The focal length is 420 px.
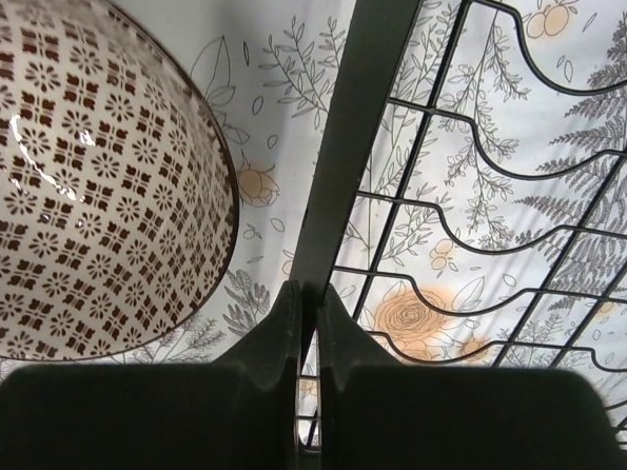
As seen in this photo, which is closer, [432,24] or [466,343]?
[432,24]

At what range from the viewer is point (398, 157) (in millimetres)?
179

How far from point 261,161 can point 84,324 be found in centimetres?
8.9

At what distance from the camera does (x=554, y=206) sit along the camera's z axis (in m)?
0.20

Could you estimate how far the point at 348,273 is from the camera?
210 millimetres

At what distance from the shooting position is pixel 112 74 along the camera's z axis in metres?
0.14

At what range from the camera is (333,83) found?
0.16m

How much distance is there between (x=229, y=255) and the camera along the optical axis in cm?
12.1

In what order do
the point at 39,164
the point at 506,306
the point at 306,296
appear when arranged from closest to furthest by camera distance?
the point at 306,296 < the point at 39,164 < the point at 506,306

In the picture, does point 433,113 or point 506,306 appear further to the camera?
point 506,306

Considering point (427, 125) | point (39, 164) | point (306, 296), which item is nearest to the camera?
point (306, 296)

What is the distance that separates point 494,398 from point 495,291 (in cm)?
21.7

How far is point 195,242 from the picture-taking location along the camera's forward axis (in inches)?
5.42

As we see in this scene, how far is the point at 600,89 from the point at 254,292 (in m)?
0.18

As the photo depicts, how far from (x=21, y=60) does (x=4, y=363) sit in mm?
162

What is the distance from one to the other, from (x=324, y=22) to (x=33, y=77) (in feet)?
0.33

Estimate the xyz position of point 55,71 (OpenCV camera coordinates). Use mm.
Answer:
(-85, -54, 135)

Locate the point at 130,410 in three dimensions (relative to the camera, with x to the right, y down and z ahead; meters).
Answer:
(-0.014, 0.013, 0.031)

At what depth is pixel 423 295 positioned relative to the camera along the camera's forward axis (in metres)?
0.23

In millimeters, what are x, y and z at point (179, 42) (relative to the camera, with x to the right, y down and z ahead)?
(-47, -68, 145)

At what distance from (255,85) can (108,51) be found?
5.0 centimetres

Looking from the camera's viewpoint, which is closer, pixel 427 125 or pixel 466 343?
pixel 427 125

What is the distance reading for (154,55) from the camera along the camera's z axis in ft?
0.30
